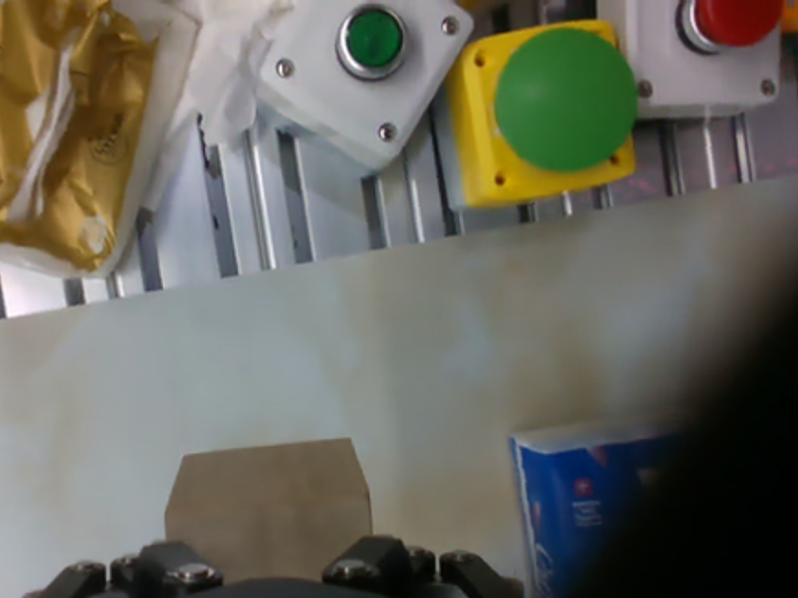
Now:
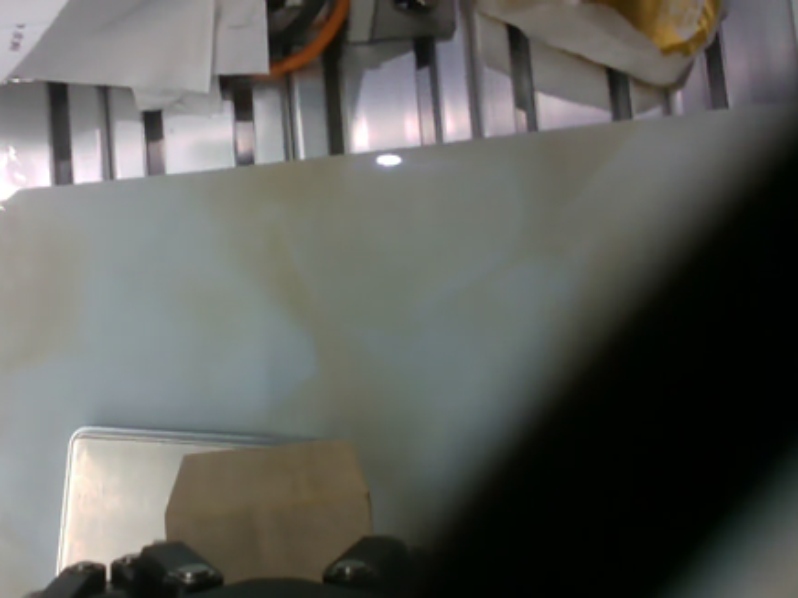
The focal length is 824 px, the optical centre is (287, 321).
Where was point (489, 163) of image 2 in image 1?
out of view
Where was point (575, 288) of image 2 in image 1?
[42, 444]
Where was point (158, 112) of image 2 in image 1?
out of view
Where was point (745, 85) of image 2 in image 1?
[173, 268]
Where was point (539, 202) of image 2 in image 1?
[8, 376]
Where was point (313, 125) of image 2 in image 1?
out of view
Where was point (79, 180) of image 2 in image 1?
out of view
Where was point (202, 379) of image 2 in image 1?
out of view
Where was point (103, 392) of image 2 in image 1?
out of view
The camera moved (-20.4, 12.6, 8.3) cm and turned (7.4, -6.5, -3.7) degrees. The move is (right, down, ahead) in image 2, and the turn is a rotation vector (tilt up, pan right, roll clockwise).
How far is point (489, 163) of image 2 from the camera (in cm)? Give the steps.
Same point in image 1: out of view, so can't triangulate
Estimated depth ≈ 35.2 cm
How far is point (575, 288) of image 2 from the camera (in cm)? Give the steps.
Same point in image 1: (42, 444)
Lens distortion: small
Corrected for the turn = (42, 444) rotated by (-7.4, 6.5, 3.7) degrees = (125, 537)
Disparity in x = 125 - 575 = -450 px
Pixels from centre = 125 - 287 = -162 px
Depth = (focal length * move right - pixels from centre * move ahead) / disparity = (824 * (-20.4) - (-162) * 8.3) / (-450) = (-16809.6 - (-1344.6)) / (-450) = -15465 / (-450) = 34.4 cm
